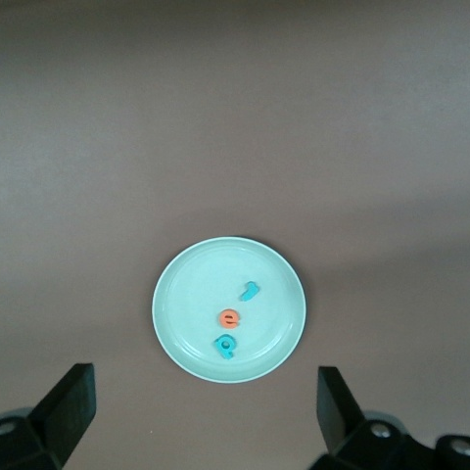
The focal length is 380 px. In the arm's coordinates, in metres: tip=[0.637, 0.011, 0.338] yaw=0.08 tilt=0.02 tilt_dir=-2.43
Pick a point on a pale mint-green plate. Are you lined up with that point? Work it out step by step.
Pale mint-green plate: pixel (205, 281)
Where the gripper would land: (227, 250)
Gap right in the image ~ -0.029 m
Gap up in the image ~ -0.042 m
Image right, in the arm's axes = (cos(yaw), sin(yaw)) = (cos(0.08), sin(0.08)) = (0.997, 0.080)
Image up, in the arm's axes = (-sin(yaw), cos(yaw)) = (-0.080, 0.997)
Move = gap right * image right + gap up * image up = -0.029 * (0.997, 0.080) + (-0.042) * (-0.080, 0.997) = (-0.026, -0.044) m
New position = tip + move = (0.637, 0.011) + (-0.026, -0.044) = (0.611, -0.033) m
Distance to move = sqrt((-0.026)**2 + (-0.044)**2) = 0.051 m
Lined up (within 0.02 m)? 0.051 >= 0.02, so no
